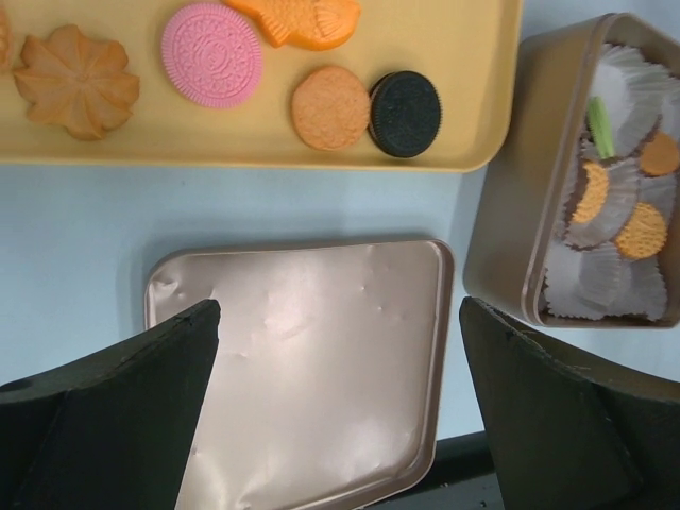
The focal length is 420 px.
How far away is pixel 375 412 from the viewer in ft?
0.932

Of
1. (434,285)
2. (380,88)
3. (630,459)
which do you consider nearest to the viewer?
(630,459)

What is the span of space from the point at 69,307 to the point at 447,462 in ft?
0.958

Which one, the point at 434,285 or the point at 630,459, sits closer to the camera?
the point at 630,459

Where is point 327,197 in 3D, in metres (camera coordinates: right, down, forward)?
(-0.009, -0.035, 0.235)

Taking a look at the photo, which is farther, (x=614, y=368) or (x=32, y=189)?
(x=32, y=189)

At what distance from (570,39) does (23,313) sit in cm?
31.5

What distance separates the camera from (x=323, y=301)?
24.6 cm

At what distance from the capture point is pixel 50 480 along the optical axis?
6.6 centimetres

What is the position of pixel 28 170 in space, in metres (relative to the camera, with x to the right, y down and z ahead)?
(-0.133, -0.037, 0.173)

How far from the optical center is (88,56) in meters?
0.163

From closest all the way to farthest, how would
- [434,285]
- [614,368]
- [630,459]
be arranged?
1. [630,459]
2. [614,368]
3. [434,285]

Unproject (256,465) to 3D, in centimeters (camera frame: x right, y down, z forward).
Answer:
(-5.3, 12.7, 25.2)

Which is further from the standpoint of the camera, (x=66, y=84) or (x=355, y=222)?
(x=355, y=222)

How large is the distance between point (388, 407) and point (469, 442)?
0.326 ft

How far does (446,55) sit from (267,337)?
0.195 meters

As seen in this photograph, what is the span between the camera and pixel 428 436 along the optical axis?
309 mm

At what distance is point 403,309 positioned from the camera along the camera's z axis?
27.3cm

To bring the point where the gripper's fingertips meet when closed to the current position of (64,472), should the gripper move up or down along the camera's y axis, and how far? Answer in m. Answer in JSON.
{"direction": "down", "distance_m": 0.017}

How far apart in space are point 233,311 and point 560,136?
20.7cm

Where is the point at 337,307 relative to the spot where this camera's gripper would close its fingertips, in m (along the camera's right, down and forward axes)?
(-0.002, 0.012, 0.101)

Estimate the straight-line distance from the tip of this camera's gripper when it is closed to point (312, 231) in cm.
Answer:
9.4

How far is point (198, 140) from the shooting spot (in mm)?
196

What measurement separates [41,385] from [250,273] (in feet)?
0.487

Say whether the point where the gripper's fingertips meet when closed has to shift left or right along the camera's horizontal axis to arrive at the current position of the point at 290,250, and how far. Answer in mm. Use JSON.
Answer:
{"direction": "left", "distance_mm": 27}

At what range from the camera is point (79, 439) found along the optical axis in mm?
71

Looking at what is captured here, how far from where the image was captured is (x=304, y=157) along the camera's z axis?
0.717 ft
